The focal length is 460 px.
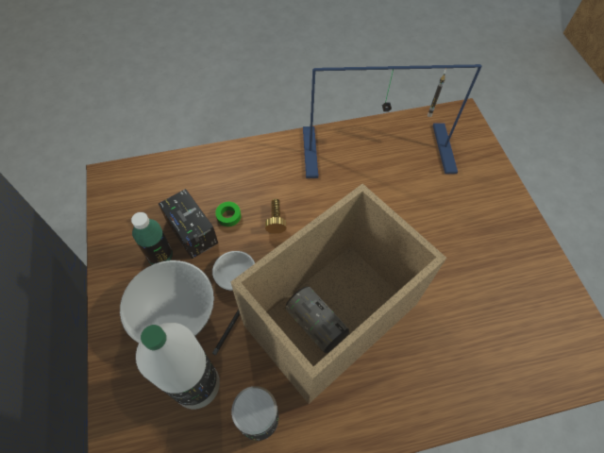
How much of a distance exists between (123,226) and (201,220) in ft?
0.688

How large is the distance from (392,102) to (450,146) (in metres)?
1.253

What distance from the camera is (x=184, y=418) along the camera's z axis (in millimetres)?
835

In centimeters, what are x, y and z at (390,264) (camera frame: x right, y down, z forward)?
(17.7, 7.6, 91.3)

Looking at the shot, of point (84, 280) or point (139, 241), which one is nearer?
point (139, 241)

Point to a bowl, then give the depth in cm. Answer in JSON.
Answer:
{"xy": [167, 298], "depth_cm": 94.7}

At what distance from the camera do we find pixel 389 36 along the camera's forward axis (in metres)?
2.587

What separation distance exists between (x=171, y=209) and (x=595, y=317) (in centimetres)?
91.6

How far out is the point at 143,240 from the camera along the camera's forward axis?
892mm

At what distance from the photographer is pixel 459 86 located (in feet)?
7.847

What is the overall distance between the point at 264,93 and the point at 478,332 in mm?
1768

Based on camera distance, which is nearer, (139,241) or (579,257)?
(139,241)

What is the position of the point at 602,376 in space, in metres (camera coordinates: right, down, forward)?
(0.583, 0.290, 0.884)

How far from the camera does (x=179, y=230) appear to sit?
3.111 feet

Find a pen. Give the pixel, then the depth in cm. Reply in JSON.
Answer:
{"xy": [226, 332], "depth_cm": 90.8}

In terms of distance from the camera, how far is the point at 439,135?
1172mm

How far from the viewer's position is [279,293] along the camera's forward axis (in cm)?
90.7

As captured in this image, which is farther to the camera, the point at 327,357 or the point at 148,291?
the point at 148,291

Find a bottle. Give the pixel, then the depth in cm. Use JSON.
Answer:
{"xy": [177, 364], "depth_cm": 63.6}

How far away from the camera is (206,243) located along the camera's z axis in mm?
987
